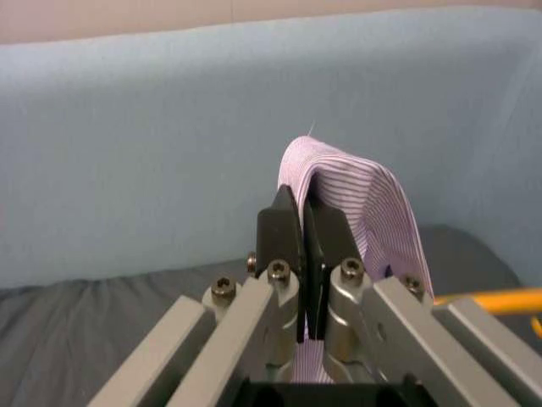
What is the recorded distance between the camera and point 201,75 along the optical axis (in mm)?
495

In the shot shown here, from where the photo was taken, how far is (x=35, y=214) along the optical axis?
0.562 metres

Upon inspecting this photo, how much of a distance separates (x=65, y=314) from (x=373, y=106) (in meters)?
0.718

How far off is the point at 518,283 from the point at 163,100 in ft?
2.599

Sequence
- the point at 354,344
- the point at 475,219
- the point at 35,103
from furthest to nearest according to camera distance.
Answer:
the point at 475,219 > the point at 35,103 > the point at 354,344

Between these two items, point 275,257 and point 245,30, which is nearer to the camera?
point 275,257

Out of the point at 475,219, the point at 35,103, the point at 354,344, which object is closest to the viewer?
the point at 354,344

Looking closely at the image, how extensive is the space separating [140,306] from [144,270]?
3.45 inches

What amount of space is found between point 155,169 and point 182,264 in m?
0.204

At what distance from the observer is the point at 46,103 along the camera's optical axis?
0.475 meters

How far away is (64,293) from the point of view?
0.616 m

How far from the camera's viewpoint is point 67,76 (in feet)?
1.524

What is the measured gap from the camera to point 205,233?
0.644 metres

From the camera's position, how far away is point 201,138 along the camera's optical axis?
0.543 meters

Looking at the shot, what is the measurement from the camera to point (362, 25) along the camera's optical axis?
1.668 ft

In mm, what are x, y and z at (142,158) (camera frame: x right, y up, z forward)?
(-251, 70, 546)

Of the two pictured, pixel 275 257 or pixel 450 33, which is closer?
pixel 275 257

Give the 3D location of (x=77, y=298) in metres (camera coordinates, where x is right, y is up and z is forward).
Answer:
(-0.424, -0.154, 0.606)

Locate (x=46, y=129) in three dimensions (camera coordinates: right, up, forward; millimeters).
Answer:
(-403, 104, 494)

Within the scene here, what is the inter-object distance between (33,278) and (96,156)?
0.306 meters

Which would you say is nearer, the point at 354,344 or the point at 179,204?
the point at 354,344

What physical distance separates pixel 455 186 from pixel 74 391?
86.1 centimetres

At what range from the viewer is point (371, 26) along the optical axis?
51.1 cm
